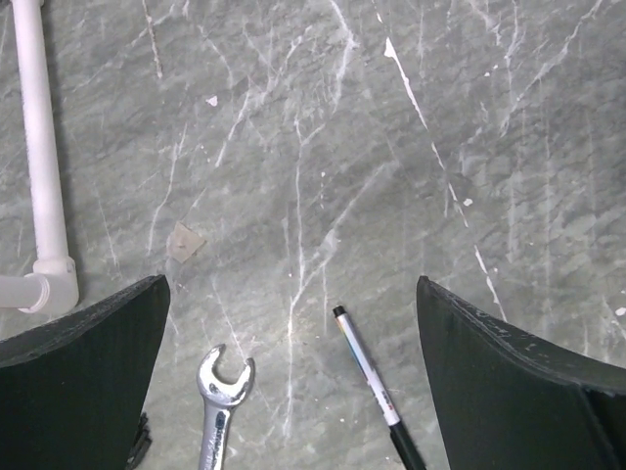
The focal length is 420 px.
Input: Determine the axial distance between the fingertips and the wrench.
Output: 3.8 centimetres
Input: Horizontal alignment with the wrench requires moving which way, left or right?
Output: Left
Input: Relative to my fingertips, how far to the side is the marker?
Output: 7.9 centimetres to the right
